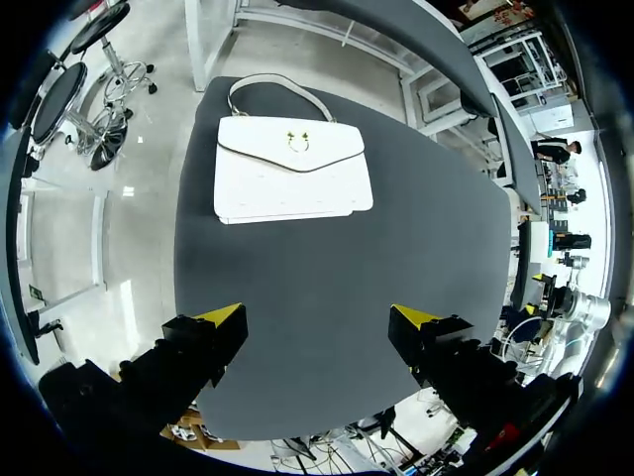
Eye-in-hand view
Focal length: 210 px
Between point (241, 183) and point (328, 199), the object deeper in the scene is point (328, 199).
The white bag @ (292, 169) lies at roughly 22.9 cm from the camera.
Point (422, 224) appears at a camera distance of 40.2 cm.
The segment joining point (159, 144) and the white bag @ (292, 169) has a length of 112.4 cm.
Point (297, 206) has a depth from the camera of 23.7 cm.
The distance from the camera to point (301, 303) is 30.8 cm.
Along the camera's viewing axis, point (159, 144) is 83.7 cm out.
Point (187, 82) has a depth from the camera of 85.2 cm.
